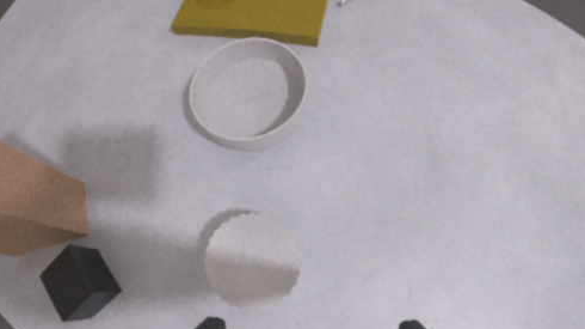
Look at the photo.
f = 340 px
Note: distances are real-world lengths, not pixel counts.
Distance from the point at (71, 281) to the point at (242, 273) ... 10 centimetres
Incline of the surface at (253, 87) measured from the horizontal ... 0°
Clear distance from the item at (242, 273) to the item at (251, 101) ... 4 centimetres
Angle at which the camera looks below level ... 72°
